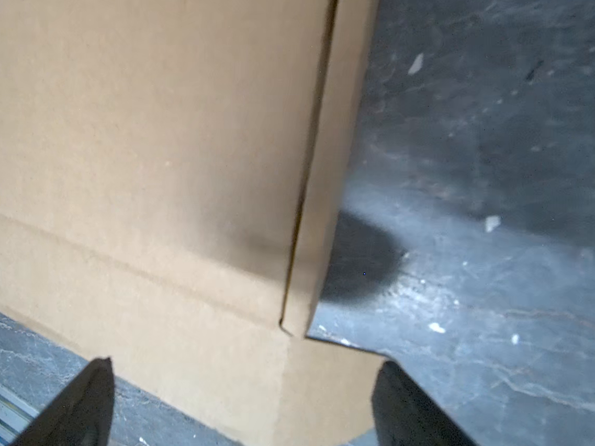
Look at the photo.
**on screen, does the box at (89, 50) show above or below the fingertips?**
Above

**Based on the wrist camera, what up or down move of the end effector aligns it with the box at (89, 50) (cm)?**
7.0 centimetres up

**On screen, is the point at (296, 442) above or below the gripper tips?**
Below

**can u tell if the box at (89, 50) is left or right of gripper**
Left

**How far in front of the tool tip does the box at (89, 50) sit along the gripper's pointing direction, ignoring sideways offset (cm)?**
Approx. 6.4 centimetres

